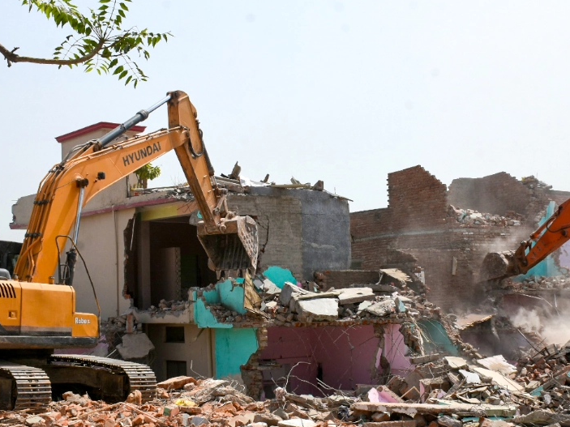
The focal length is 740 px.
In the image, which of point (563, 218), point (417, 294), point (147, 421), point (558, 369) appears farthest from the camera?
point (417, 294)

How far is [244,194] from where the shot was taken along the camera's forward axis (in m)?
17.2

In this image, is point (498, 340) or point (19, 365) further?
point (498, 340)

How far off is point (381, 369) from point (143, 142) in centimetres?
803

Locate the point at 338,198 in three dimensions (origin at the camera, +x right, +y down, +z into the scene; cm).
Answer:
(137, -39, 1907)

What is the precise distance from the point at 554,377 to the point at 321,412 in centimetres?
532

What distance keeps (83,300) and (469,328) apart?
1011 centimetres

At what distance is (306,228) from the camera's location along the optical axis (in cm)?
1813

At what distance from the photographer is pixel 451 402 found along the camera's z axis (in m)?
9.00

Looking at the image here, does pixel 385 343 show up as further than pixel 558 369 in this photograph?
Yes

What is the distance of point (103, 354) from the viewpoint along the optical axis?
1665 centimetres

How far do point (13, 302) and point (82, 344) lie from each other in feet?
3.99

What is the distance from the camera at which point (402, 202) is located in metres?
25.0

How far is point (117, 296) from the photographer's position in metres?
17.8

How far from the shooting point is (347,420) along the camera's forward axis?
841 cm

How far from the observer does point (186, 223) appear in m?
19.4

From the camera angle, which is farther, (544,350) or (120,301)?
(120,301)

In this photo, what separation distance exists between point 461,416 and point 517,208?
1767 cm

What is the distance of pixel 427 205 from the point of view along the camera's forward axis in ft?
78.2

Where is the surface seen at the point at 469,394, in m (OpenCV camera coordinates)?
(2.62, 2.57, 10.37)

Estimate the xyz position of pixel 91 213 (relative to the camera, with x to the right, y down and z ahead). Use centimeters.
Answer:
(-477, 1, 1865)

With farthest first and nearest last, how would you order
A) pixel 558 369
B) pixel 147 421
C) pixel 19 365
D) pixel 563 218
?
pixel 563 218 → pixel 558 369 → pixel 19 365 → pixel 147 421

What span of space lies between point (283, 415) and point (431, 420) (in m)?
1.66
